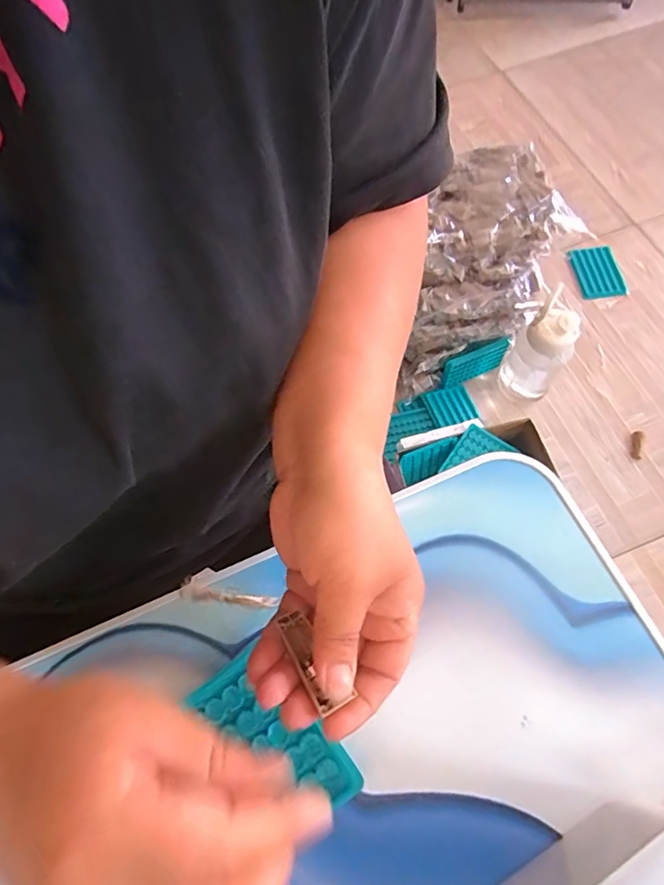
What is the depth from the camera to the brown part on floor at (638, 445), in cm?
88.4
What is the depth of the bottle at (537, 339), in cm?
83.3
